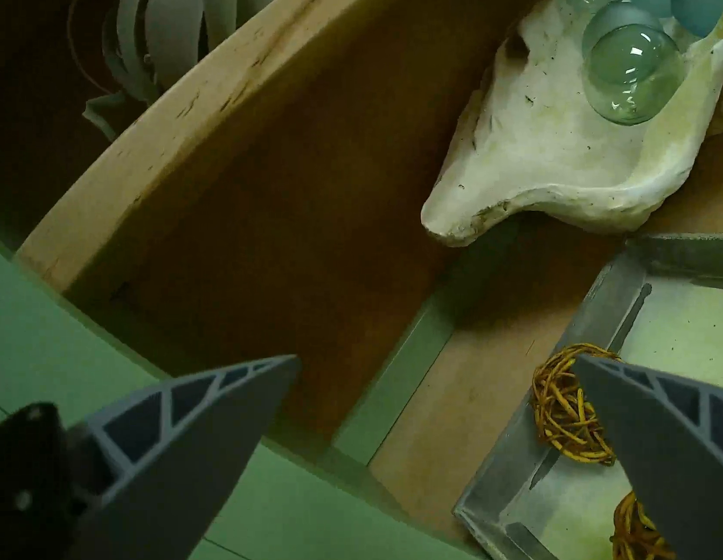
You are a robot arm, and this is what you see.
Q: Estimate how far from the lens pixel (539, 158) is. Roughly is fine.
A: From the lens, pixel (539, 158) is about 0.43 meters away.
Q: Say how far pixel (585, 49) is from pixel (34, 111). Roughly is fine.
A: Pixel (34, 111) lies at a distance from pixel (585, 49) of about 0.63 meters.
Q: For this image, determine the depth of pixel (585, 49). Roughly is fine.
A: Pixel (585, 49) lies at roughly 0.46 meters from the camera.
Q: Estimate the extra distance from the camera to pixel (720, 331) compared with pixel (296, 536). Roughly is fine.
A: The additional distance from the camera to pixel (720, 331), beyond pixel (296, 536), is 0.05 meters.
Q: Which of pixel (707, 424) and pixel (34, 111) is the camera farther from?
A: Given pixel (707, 424) and pixel (34, 111), the farther one from the lens is pixel (34, 111).
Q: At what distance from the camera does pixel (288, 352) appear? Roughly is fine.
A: Measured from the camera, pixel (288, 352) is 0.51 meters away.
